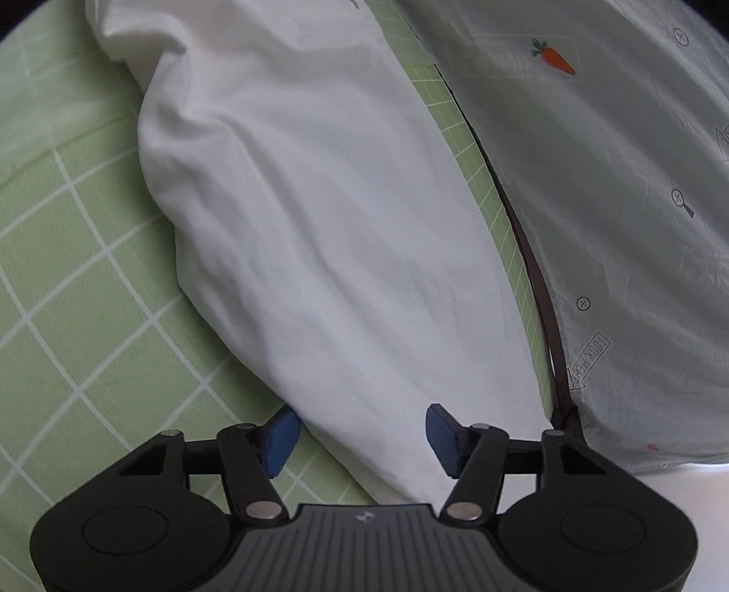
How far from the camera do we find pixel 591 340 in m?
0.56

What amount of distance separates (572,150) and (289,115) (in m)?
0.45

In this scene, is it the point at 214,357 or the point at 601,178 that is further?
the point at 601,178

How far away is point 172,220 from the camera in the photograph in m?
0.13

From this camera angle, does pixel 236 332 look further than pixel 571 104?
No

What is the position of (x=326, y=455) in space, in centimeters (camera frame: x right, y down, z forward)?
(-2.2, 7.5, 19.7)

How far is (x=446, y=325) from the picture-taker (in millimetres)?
281

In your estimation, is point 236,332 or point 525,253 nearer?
point 236,332

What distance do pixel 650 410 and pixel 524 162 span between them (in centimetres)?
57.8

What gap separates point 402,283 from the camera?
241mm

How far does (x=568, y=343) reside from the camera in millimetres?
591

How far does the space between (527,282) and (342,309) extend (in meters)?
0.49

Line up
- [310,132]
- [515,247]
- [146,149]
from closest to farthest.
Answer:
[146,149] → [310,132] → [515,247]

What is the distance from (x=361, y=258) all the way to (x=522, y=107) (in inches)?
16.50

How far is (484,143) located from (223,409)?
532 mm

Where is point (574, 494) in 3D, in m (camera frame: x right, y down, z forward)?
(0.047, 0.036, 0.058)

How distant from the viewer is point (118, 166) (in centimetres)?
12.0

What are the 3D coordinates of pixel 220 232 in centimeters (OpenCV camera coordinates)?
(-6.1, -4.3, 13.2)

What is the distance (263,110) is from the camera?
0.16 m

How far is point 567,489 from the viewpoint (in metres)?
0.06

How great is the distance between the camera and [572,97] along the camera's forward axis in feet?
1.11

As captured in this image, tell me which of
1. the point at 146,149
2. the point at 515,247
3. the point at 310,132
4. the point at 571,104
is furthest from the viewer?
the point at 515,247

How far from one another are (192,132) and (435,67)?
485mm
